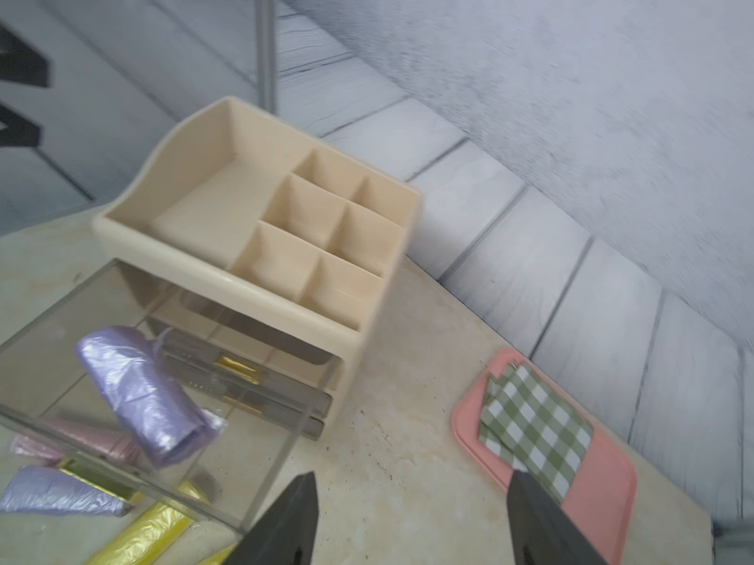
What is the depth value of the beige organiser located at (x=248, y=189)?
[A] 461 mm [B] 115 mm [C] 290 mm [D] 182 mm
[C]
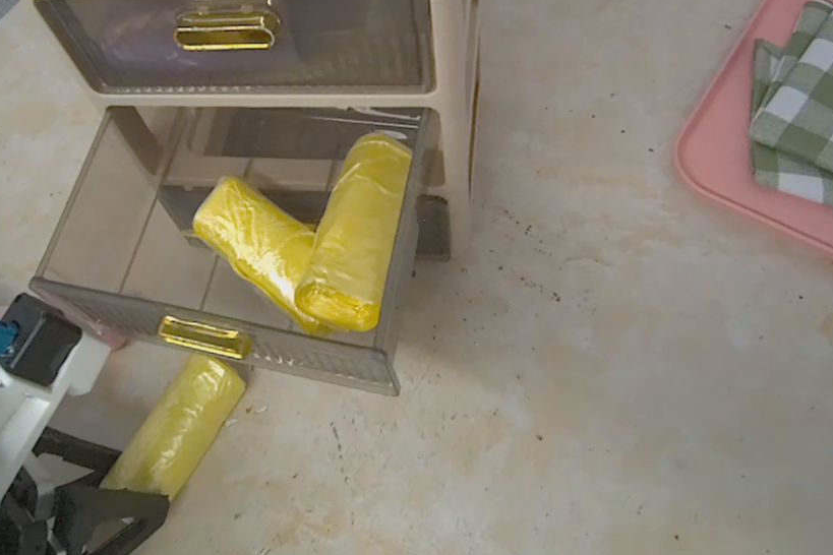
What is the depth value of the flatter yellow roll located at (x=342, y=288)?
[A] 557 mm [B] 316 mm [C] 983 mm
[B]
